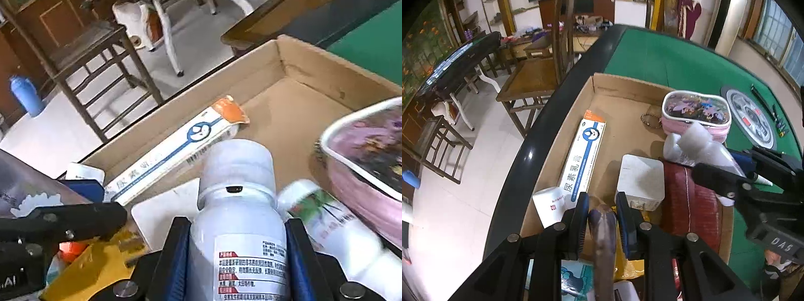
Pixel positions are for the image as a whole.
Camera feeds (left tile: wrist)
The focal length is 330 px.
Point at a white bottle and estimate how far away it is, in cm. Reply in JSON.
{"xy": [236, 247], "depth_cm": 9.5}
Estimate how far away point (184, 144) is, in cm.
23.0
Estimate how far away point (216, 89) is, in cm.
25.7
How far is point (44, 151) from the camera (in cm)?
183.0
